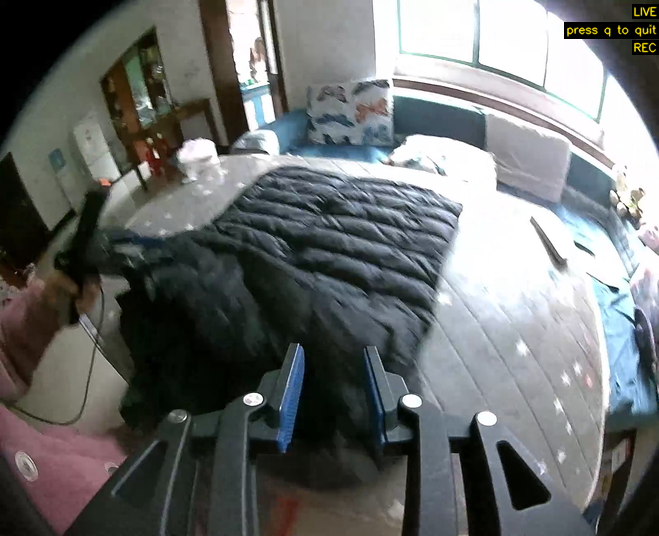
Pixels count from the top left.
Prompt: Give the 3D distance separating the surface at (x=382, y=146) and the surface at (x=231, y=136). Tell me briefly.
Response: Straight line: 1.87 m.

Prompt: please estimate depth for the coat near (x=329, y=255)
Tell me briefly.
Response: It's roughly 0.38 m from the lens.

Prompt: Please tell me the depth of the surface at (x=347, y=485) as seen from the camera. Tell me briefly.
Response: Roughly 0.21 m.

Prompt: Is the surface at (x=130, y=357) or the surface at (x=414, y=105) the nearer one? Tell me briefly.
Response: The surface at (x=130, y=357) is nearer the lens.

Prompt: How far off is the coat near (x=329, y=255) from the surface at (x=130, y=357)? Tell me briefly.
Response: It comes to 0.37 m.

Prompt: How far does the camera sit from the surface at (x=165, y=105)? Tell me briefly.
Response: Roughly 1.96 m from the viewpoint.

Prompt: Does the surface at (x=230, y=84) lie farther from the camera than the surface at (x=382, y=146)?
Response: yes

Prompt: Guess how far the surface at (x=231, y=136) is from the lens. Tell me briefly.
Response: The surface at (x=231, y=136) sits about 2.41 m away.

